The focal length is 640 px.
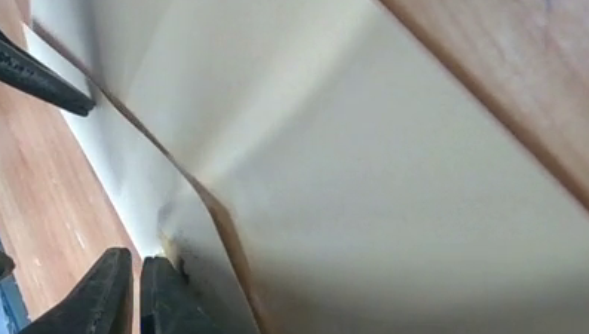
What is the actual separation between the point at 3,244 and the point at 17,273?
0.096 feet

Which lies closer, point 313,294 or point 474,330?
point 474,330

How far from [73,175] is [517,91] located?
0.570 feet

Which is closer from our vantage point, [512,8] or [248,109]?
[512,8]

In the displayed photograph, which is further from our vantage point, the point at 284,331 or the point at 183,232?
the point at 183,232

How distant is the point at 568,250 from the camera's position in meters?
0.070

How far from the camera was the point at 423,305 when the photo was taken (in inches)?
3.48

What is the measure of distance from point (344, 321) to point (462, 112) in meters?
0.043

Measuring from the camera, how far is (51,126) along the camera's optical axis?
0.215 m

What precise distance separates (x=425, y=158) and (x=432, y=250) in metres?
0.012

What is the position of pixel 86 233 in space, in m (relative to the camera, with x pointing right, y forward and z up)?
(-0.074, 0.219, -0.024)

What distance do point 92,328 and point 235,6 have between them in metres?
0.055

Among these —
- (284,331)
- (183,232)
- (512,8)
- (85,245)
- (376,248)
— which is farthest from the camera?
(85,245)

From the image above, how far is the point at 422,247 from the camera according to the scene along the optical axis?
0.086 meters

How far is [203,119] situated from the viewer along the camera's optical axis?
0.122 meters

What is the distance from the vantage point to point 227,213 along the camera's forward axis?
12.4 centimetres

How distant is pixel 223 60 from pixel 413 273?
48 mm

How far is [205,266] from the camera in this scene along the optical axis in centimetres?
13.4

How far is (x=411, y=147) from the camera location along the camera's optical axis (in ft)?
0.270

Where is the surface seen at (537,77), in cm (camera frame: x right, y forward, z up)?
(2.3, 6.7, 0.8)

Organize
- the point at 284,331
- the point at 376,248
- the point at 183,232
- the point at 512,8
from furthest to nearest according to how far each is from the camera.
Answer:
1. the point at 183,232
2. the point at 284,331
3. the point at 376,248
4. the point at 512,8

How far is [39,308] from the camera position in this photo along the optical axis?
14.07 inches

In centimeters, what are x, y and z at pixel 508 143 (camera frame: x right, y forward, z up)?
(2.1, 7.1, 0.2)
